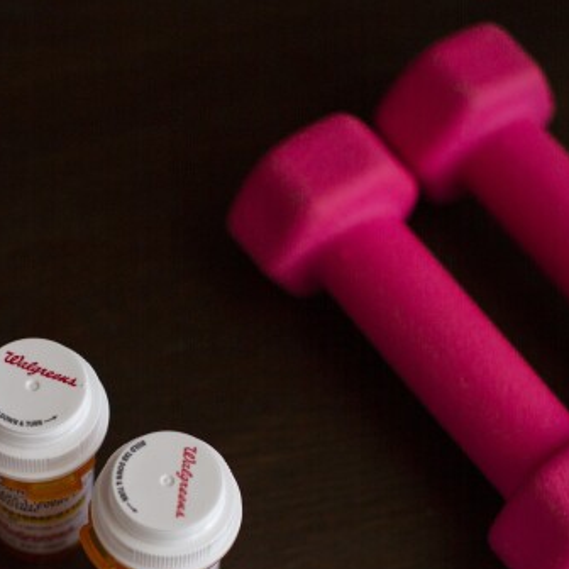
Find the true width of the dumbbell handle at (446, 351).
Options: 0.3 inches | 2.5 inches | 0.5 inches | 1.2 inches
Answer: 1.2 inches
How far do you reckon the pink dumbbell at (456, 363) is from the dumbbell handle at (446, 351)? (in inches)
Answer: 0.2 inches
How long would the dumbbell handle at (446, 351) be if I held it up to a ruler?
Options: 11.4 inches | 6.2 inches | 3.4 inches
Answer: 3.4 inches
